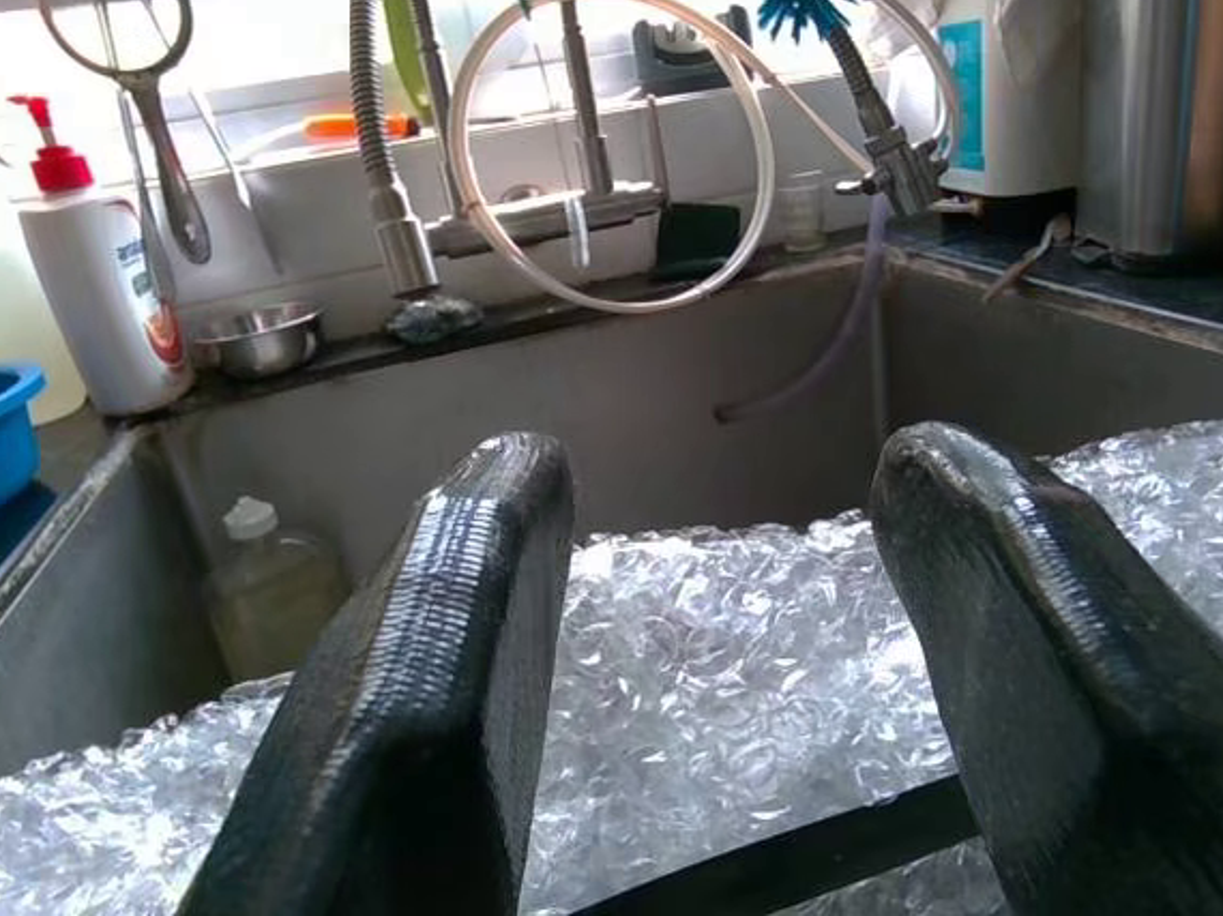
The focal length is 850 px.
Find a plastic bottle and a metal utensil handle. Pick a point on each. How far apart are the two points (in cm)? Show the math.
Plastic bottle: at (280, 588), depth ≈ 54.5 cm
Metal utensil handle: at (189, 230), depth ≈ 56.2 cm
Difference across the image ≈ 24.5 cm
Depth difference = 56.2 - 54.5 = 1.7 cm
Distance = sqrt(difference across the image^2 + depth difference^2) = sqrt(24.5^2 + 1.7^2) = 24.6 cm
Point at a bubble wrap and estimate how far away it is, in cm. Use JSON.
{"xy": [104, 829], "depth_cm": 16.3}
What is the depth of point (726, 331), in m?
0.660
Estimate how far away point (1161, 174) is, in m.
0.478
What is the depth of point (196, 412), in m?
0.557
